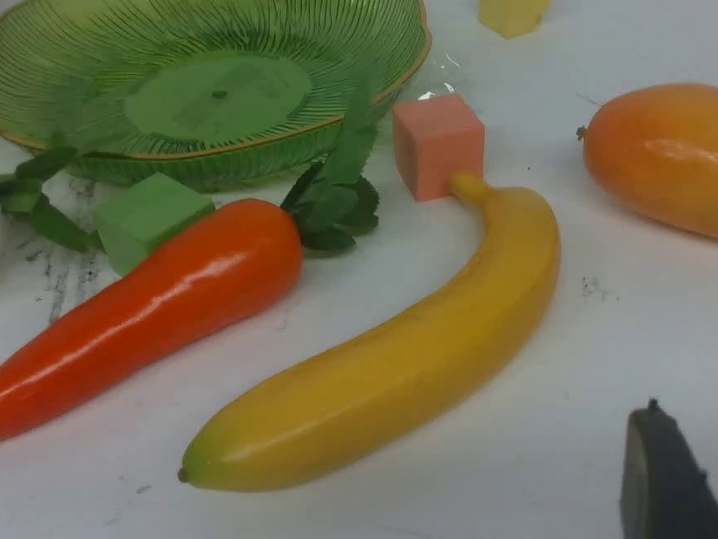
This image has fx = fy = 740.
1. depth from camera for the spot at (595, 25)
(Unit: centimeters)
48.6
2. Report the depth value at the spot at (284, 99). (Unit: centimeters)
42.1
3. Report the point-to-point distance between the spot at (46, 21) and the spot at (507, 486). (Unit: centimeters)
36.8
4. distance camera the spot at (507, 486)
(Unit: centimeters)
23.9
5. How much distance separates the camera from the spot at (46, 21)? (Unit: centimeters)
44.5
